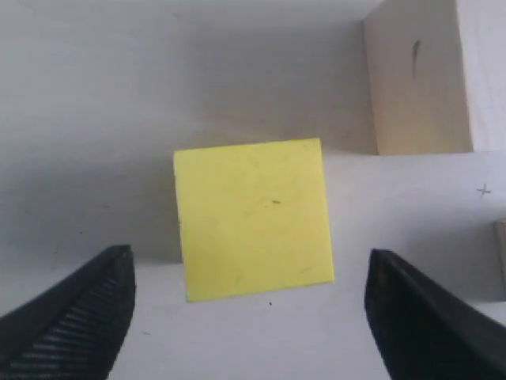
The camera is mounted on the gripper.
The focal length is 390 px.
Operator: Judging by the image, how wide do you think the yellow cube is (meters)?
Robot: Approx. 0.058 m.
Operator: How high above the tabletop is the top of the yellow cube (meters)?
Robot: Approx. 0.063 m.
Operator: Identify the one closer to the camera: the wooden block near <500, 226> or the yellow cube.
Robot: The yellow cube.
